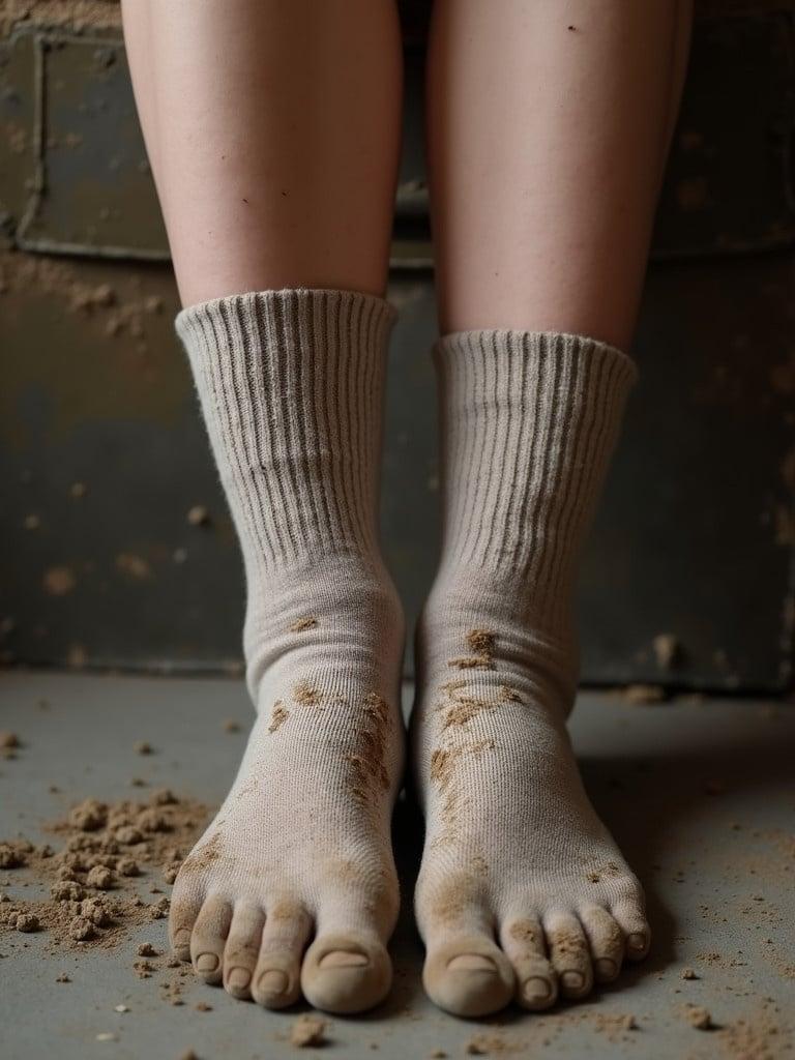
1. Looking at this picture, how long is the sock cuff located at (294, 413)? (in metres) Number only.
0.11
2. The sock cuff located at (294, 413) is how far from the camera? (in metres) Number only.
0.70
